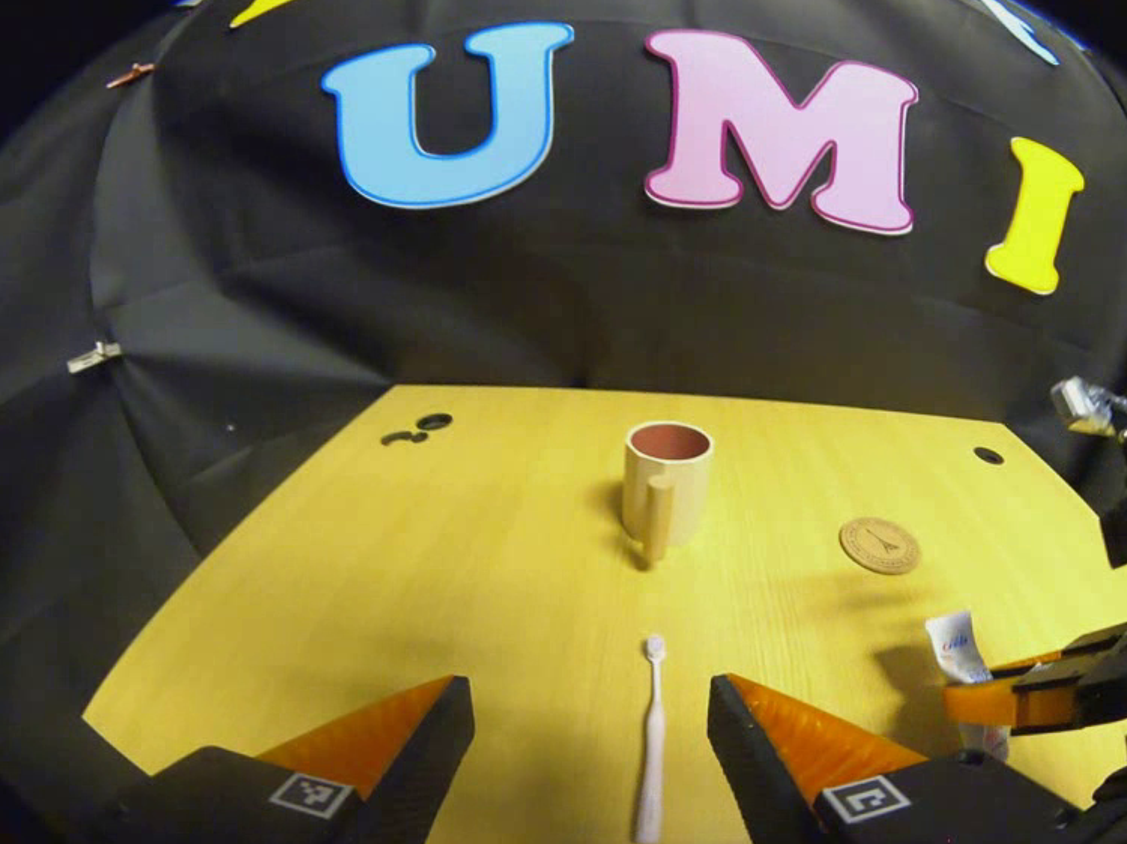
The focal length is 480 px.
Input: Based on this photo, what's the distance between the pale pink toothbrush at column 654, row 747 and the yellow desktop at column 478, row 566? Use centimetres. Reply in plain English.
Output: Straight-line distance, the pale pink toothbrush at column 654, row 747 to the yellow desktop at column 478, row 566: 22.7 cm.
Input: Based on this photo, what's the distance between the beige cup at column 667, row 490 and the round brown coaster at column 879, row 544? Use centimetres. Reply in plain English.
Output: Straight-line distance, the beige cup at column 667, row 490 to the round brown coaster at column 879, row 544: 24.1 cm.
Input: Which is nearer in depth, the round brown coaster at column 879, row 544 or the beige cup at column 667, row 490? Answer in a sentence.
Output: In the comparison between the round brown coaster at column 879, row 544 and the beige cup at column 667, row 490, the closer to the camera is the beige cup.
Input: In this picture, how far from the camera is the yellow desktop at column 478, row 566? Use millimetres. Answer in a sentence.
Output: The camera sees the yellow desktop at column 478, row 566 at a depth of 400 mm.
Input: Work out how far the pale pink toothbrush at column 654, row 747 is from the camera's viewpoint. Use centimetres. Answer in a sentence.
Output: The range from the camera to the pale pink toothbrush at column 654, row 747 is 24.7 cm.
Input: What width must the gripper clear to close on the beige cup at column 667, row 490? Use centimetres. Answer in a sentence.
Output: Measured across, the beige cup at column 667, row 490 comes to 7.0 cm.
